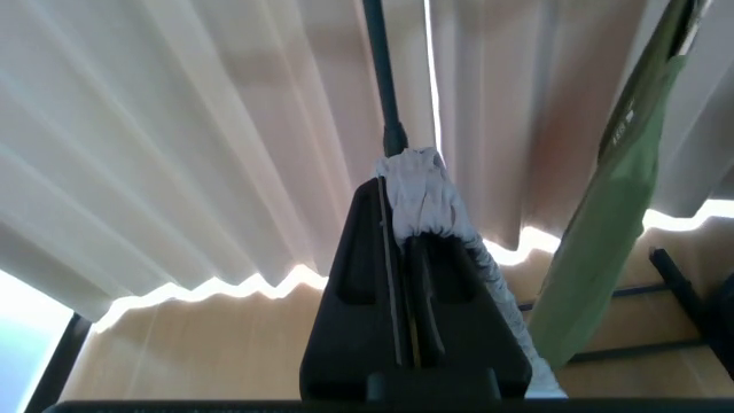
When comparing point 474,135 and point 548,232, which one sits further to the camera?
point 548,232

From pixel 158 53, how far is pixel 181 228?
0.548 metres

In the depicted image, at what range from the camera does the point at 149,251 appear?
115.9 centimetres

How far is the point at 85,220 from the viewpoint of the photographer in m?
1.049

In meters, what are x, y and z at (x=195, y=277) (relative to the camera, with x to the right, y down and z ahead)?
(-0.582, 0.240, 1.273)

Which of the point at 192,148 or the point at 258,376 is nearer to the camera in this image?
the point at 192,148

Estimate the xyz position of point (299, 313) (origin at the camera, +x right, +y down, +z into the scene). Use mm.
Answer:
(-225, 371, 1295)

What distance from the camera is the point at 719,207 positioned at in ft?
3.453

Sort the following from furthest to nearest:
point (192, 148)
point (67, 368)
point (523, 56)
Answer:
point (67, 368) → point (192, 148) → point (523, 56)

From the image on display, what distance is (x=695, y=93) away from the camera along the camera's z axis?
76.8 cm

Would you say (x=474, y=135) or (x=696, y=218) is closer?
(x=474, y=135)

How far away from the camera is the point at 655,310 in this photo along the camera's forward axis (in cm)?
106.8

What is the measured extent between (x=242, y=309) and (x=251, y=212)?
514 millimetres

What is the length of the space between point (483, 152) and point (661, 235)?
756mm

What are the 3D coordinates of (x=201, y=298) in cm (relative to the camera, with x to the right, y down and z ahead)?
(-62.2, 34.8, 140.8)

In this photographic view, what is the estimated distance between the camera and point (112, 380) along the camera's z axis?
50.67 inches

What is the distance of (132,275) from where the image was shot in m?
1.274

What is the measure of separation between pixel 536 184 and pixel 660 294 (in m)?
0.546

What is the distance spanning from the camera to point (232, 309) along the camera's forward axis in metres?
1.360

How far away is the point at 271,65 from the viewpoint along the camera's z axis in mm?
690

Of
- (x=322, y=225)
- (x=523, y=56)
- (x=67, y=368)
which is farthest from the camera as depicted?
(x=67, y=368)

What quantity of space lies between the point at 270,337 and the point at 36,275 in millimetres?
790
